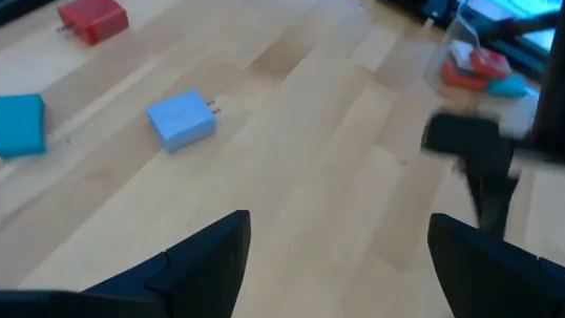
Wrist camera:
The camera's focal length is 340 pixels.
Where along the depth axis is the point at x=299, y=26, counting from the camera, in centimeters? 50.7cm
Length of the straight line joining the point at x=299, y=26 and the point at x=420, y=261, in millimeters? 365mm
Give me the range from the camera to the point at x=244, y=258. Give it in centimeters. 10.0cm
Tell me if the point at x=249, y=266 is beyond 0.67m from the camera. no
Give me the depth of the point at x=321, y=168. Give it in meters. 0.385m
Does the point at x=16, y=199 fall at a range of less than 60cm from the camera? yes
